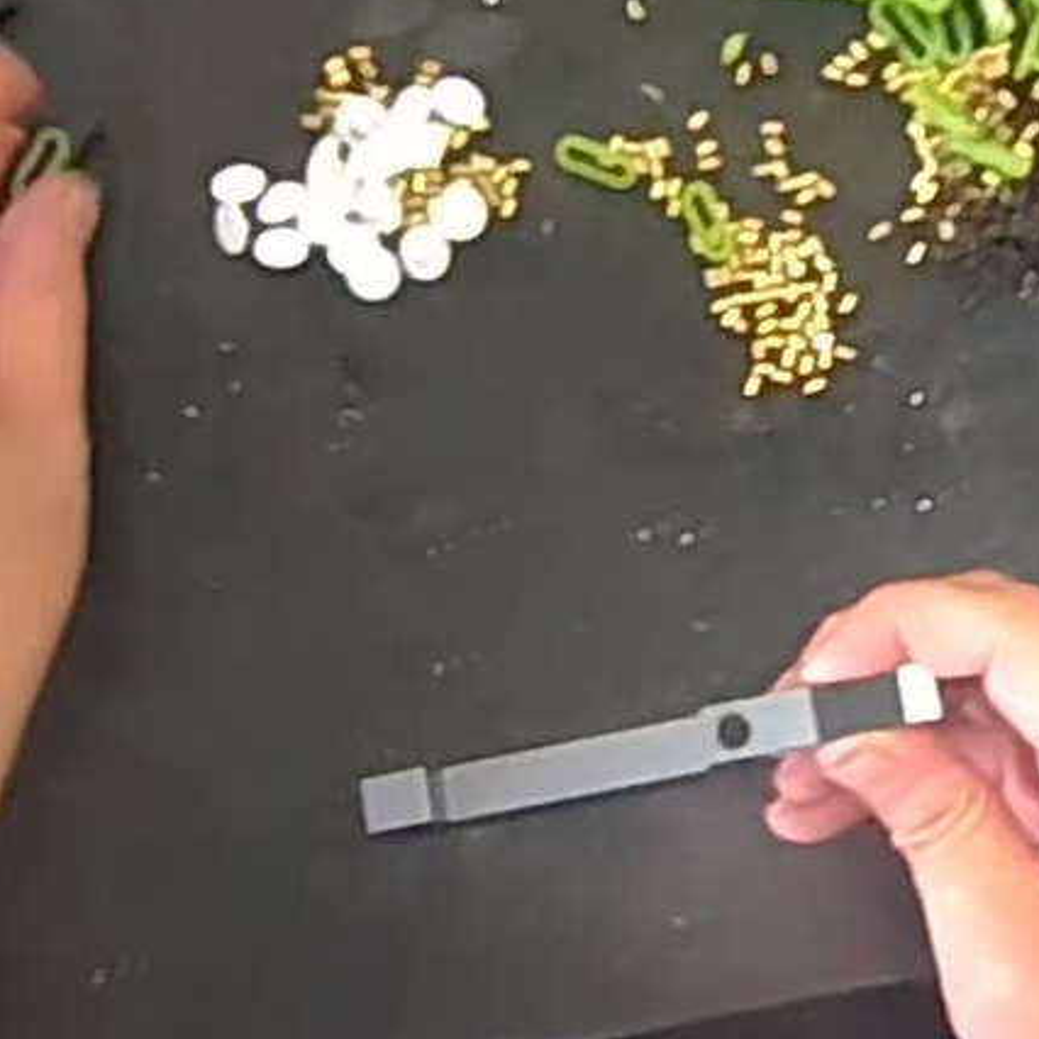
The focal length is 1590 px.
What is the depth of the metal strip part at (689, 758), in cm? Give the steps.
Edges: (360, 816), (939, 692)
Real size ≈ 12.5 cm
Size in pixels = √((939 - 360)² + (816 - 692)²) = 592 px
Depth = focal length · real size / size in pixels = 1590 · 12.5 / 592 = 33.6 cm
